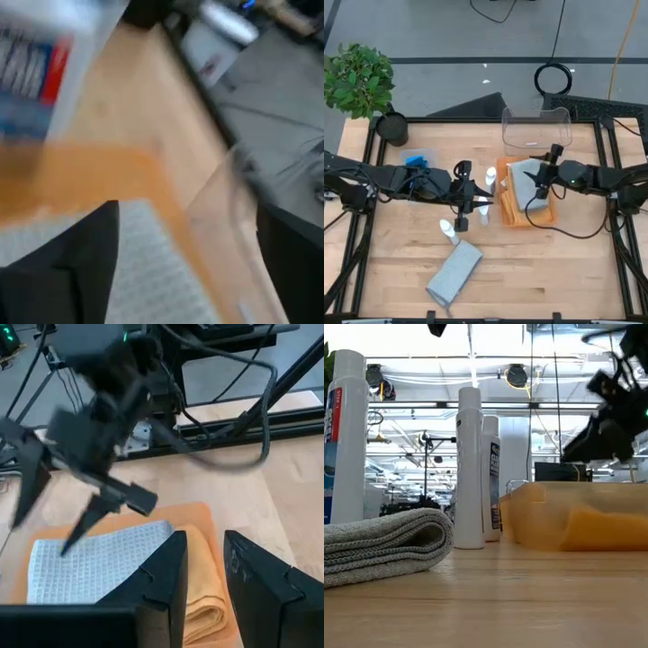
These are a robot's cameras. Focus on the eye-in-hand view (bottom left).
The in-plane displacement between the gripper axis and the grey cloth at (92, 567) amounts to 0.109m left and 0.147m down.
